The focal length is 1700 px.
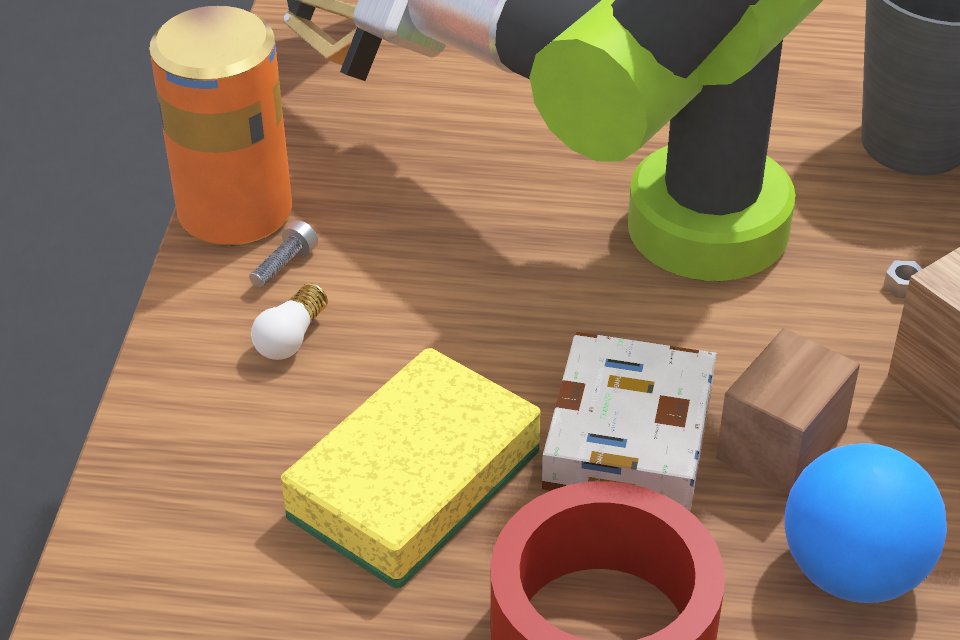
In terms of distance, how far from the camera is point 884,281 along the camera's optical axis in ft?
3.060

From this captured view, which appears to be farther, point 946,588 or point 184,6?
point 184,6

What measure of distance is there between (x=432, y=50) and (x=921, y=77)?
0.275 metres

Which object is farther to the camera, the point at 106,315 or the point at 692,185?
the point at 106,315

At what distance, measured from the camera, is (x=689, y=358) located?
0.857 metres

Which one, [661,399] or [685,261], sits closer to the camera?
[661,399]

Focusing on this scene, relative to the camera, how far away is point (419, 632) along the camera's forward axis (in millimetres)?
769

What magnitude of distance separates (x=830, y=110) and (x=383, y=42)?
290mm

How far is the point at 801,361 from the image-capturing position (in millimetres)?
824

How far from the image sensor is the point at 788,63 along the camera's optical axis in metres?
1.087

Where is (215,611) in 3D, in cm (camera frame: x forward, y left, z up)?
(77.8, 12.1, -13.4)

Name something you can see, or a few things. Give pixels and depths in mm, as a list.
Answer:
- block (786, 410): 801 mm
- bulb (287, 323): 879 mm

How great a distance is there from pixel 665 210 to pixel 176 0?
5.507ft

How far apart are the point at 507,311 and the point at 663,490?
159mm

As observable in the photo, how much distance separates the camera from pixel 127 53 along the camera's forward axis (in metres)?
2.368

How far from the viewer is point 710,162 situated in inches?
35.49

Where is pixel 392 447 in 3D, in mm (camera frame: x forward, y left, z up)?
(808, 42, -61)

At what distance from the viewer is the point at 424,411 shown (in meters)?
0.825
